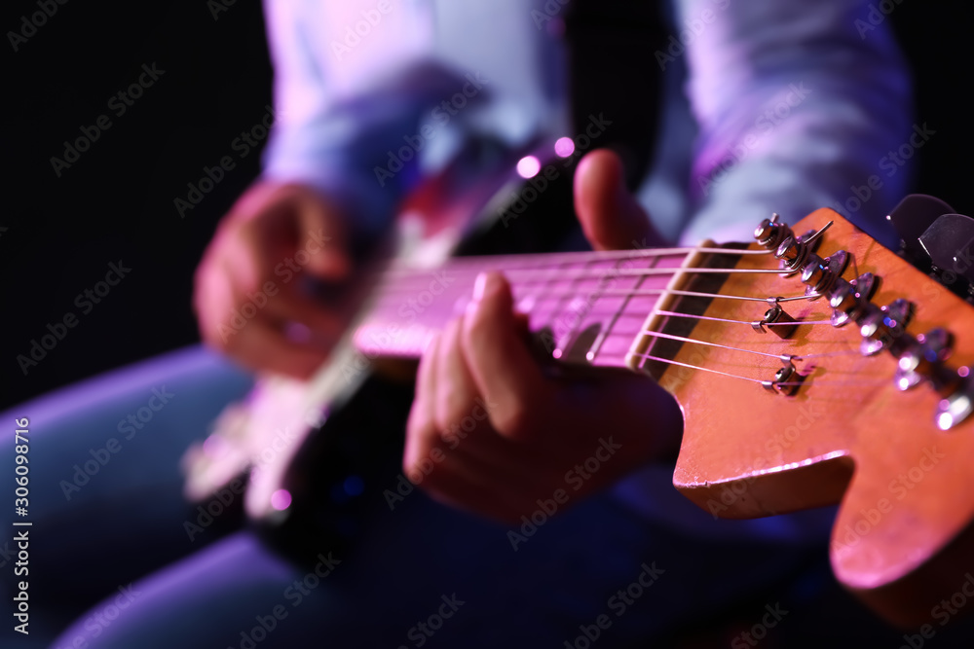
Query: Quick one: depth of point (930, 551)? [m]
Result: 0.223 m
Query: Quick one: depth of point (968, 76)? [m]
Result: 0.539 m
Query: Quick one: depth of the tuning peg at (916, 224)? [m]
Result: 0.261 m
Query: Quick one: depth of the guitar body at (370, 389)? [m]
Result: 0.480 m
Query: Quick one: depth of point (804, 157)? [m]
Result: 0.410 m
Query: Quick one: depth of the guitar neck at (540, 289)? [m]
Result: 0.394 m
